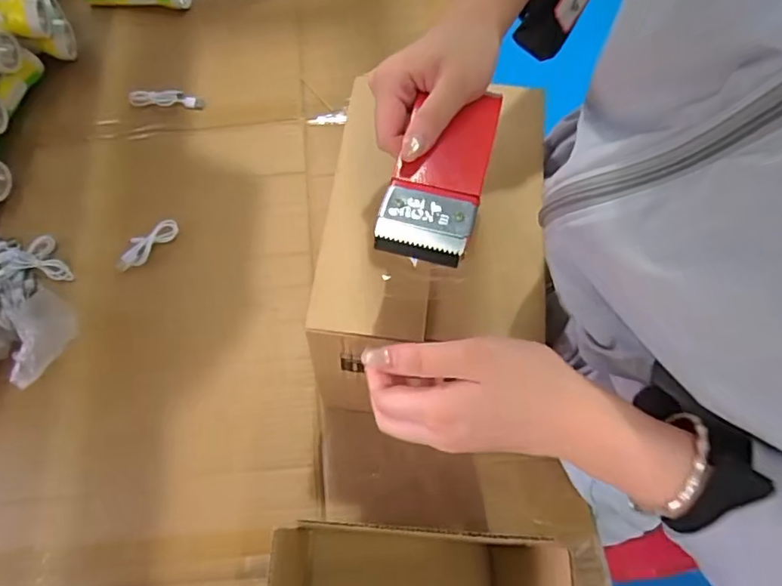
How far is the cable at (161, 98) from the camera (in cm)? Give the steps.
Edge pixels: (127, 97), (203, 100)
Actual span ~ 10.7 cm
Apparent span = sqrt((203 - 127)**2 + (100 - 97)**2) = 76 px
Focal length ~ 540 px
Distance = focal length * actual span / apparent span = 540 * 10.7 / 76 = 76.0 cm
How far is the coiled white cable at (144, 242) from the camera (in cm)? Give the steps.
Edge pixels: (118, 267), (175, 220)
Actual span ~ 9.1 cm
Apparent span = sqrt((175 - 118)**2 + (267 - 220)**2) = 74 px
Distance = focal length * actual span / apparent span = 540 * 9.1 / 74 = 66.4 cm
